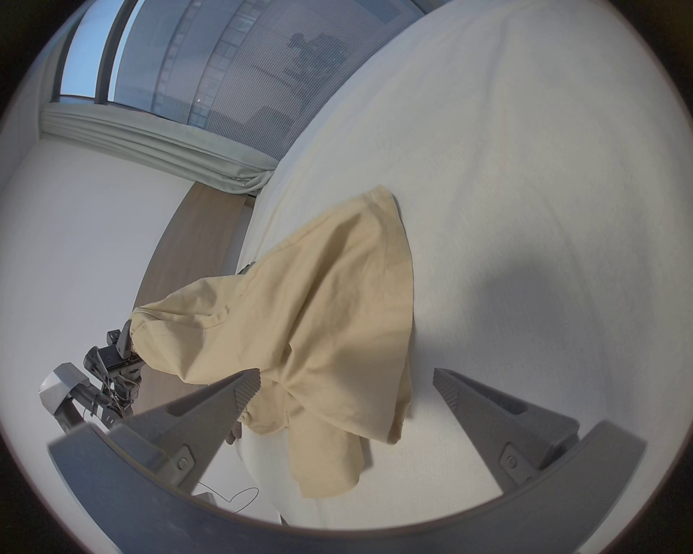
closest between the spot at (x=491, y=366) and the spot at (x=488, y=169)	The spot at (x=491, y=366).
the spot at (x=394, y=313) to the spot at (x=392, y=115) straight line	276 millimeters.
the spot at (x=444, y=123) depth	143 millimeters.
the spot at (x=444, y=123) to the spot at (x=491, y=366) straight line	211 millimeters.
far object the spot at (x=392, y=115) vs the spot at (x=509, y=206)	The spot at (x=392, y=115).
